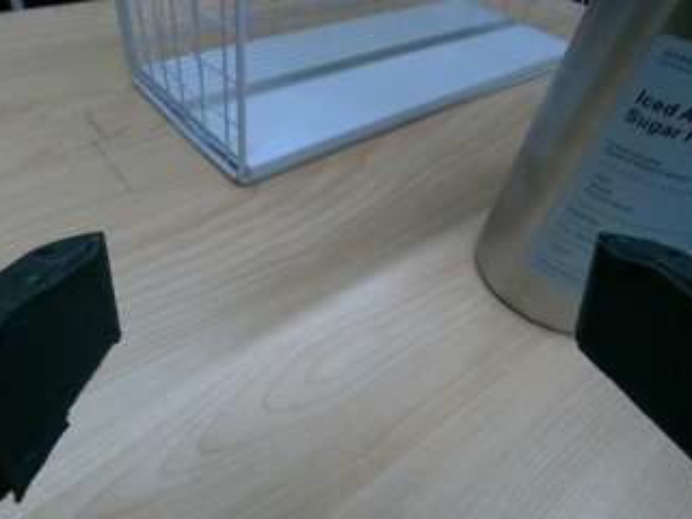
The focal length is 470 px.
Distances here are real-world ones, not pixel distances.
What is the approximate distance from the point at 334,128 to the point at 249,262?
124mm

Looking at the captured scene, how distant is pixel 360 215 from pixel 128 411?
0.543 feet

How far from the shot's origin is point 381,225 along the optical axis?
0.922 feet

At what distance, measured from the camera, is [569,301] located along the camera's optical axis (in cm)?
22.8

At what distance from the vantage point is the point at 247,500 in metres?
0.17

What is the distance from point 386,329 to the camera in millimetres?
231

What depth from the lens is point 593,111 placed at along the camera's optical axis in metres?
0.18

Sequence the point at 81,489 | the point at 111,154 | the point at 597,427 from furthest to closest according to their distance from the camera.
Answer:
the point at 111,154
the point at 597,427
the point at 81,489

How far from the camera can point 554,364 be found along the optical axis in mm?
231

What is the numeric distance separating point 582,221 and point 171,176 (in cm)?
22.8

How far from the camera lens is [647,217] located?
189 millimetres

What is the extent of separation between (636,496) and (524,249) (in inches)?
4.31

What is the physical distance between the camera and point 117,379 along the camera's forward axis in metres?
0.19

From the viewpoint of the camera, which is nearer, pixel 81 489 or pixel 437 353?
pixel 81 489

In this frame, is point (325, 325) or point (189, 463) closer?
point (189, 463)

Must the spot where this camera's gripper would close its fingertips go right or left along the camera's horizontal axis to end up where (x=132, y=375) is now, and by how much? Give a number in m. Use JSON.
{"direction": "left", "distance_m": 0.094}

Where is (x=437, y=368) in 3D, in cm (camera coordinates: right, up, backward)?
(4.2, -5.0, -22.0)

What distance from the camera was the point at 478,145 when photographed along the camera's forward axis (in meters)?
0.36

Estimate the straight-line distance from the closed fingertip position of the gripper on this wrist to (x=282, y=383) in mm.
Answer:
109

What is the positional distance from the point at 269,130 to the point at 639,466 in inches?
10.44

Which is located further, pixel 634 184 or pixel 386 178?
pixel 386 178

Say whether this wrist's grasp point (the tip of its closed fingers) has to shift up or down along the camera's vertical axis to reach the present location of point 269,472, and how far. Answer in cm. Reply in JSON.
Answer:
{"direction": "down", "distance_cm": 8.0}

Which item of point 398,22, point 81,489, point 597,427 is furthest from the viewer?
point 398,22

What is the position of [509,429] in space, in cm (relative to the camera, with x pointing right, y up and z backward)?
(6.9, -7.2, -20.4)

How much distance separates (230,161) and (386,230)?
0.11 metres

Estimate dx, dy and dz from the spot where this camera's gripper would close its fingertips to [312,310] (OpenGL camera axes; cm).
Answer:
(-1.9, -2.3, -12.1)

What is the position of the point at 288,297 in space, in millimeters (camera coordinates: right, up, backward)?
(-29, -19, -236)
